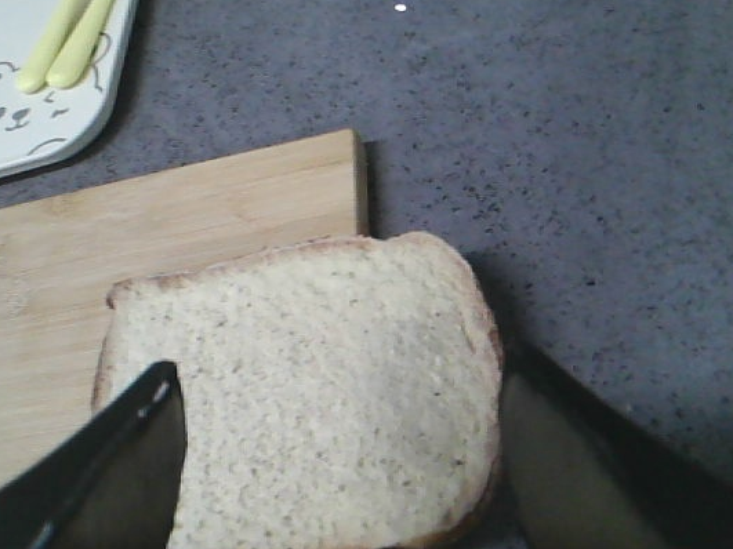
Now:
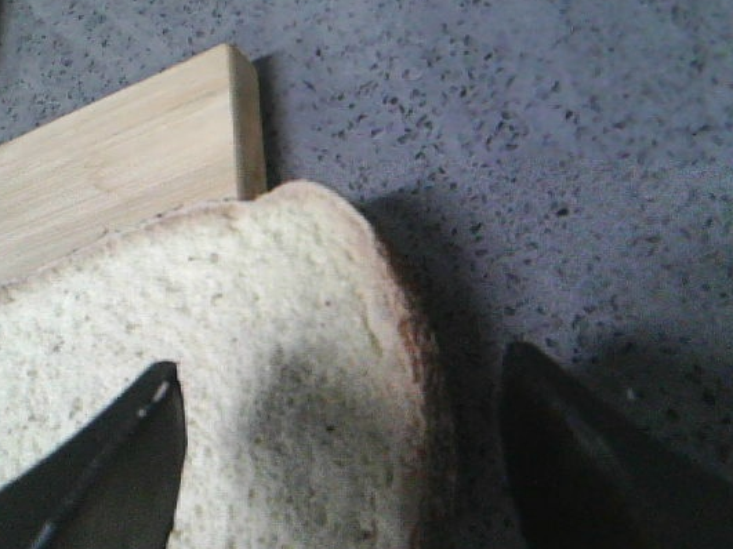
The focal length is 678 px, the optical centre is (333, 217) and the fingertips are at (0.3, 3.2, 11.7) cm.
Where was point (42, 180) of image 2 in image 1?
[190, 204]
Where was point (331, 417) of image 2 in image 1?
[437, 387]
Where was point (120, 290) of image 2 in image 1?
[276, 288]
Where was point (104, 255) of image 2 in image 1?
[263, 263]
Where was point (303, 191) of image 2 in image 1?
[422, 238]
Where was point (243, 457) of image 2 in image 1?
[371, 407]
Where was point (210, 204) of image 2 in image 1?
[351, 238]
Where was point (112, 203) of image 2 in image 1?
[250, 229]
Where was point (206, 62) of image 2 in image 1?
[335, 139]
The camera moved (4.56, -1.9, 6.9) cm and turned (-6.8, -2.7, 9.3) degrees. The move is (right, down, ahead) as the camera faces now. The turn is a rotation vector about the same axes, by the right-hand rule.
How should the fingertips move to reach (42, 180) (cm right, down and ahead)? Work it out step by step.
Match in image 1: (190, 204)
Lens distortion: small
With the camera's turn undone = (190, 204) rotated by (6.8, 2.7, -9.3) degrees = (215, 145)
Disparity in x = 215 - 42 = 173 px
Pixels from centre = 215 - 333 = -118 px
Depth = (focal length * move right - pixels from centre * move ahead) / disparity = (678 * 4.56 - (-118) * 6.9) / 173 = (3091.68 - (-814.2)) / 173 = 3905.88 / 173 = 22.6 cm
Right of the camera = (x - centre x) * depth / focal length = (42 - 333) * 22.6 / 678 = -9.7 cm
Down from the camera = (y - centre y) * depth / focal length = (180 - 217) * 22.6 / 678 = -1.2 cm
From the fingertips = (right, down, depth) - fingertips = (-9.7, -1.2, 22.6) - (0.3, 3.2, 11.7) = (-10.0, -4.4, 10.9) cm
If I closed now, would that point be between the fingertips? no
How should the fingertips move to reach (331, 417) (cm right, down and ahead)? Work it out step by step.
Match in image 1: (437, 387)
Lens distortion: small
With the camera's turn undone = (437, 387) rotated by (6.8, 2.7, -9.3) degrees = (487, 284)
Disparity in x = 487 - 331 = 156 px
Pixels from centre = 487 - 333 = 154 px
Depth = (focal length * move right - pixels from centre * move ahead) / disparity = (678 * 4.56 - 154 * 6.9) / 156 = (3091.68 - 1062.6) / 156 = 2029.08 / 156 = 13.0 cm
Right of the camera = (x - centre x) * depth / focal length = (331 - 333) * 13.0 / 678 = 0.0 cm
Down from the camera = (y - centre y) * depth / focal length = (417 - 217) * 13.0 / 678 = 3.8 cm
From the fingertips = (right, down, depth) - fingertips = (0.0, 3.8, 13.0) - (0.3, 3.2, 11.7) = (-0.3, 0.6, 1.3) cm
If I closed now, would that point be between the fingertips? maybe
